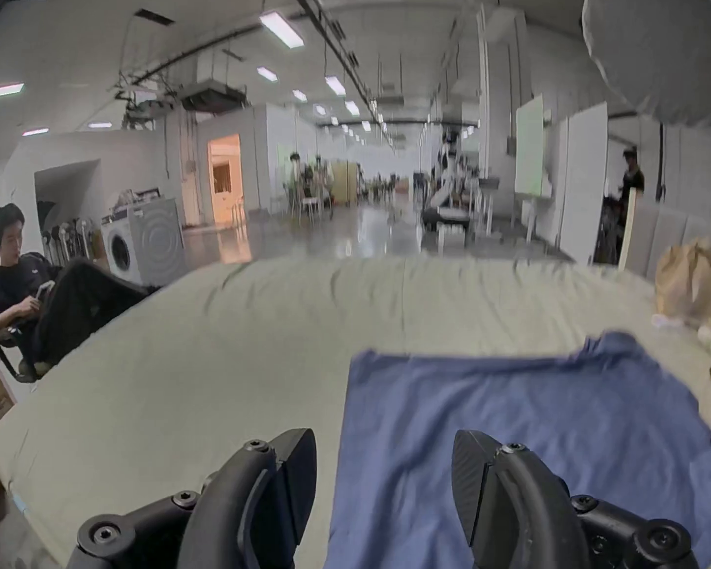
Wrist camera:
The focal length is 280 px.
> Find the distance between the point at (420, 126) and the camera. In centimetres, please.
641.6cm
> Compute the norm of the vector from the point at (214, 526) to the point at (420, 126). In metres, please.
7.777m
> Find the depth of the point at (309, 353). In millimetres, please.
504mm
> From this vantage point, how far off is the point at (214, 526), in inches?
1.7in
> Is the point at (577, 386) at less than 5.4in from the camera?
nope
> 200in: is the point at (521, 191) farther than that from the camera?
nope
